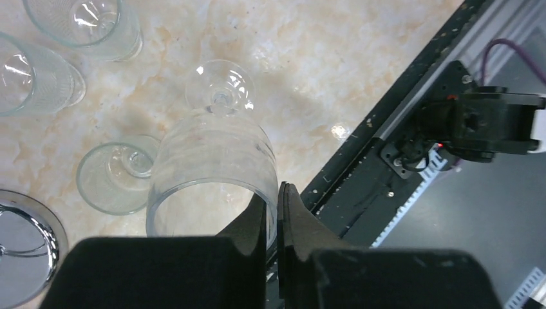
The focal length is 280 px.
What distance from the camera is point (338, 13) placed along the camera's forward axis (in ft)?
1.262

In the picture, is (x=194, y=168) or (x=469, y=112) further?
(x=469, y=112)

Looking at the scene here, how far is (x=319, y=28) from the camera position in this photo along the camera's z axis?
38.2cm

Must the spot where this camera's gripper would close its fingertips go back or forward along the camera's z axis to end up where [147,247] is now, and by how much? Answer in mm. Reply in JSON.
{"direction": "back", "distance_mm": 116}

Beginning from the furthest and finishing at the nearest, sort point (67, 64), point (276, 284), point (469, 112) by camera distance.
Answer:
1. point (469, 112)
2. point (67, 64)
3. point (276, 284)

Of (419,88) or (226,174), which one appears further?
(419,88)

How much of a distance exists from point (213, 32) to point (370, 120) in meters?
0.268

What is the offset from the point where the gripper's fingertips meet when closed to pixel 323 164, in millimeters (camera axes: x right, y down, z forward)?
(69, -4, 269)

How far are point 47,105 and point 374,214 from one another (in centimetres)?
43.8

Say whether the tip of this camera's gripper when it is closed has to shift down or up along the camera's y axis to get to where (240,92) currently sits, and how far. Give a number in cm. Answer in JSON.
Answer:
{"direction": "up", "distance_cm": 10.2}

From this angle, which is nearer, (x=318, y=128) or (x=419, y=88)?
(x=318, y=128)

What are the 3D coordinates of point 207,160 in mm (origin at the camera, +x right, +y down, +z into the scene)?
(-31, 3, 122)

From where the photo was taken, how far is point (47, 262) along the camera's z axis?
0.331m

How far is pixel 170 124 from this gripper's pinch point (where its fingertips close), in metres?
0.254

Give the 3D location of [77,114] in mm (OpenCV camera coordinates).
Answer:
(-238, -48, 327)

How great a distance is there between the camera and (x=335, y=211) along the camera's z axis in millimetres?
431

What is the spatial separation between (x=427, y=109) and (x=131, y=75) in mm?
408

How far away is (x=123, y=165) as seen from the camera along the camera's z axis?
349 mm

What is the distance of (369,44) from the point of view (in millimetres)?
404

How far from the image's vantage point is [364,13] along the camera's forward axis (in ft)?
1.292

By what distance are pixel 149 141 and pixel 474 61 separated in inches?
20.13

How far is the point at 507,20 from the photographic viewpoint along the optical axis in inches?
17.80

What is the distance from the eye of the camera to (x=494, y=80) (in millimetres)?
465

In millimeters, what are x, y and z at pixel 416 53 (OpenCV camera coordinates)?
(215, -156, 426)

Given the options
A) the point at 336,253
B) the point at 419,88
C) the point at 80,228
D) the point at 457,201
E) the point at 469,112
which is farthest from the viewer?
the point at 457,201

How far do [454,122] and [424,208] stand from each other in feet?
0.627

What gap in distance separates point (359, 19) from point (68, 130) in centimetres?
40.6
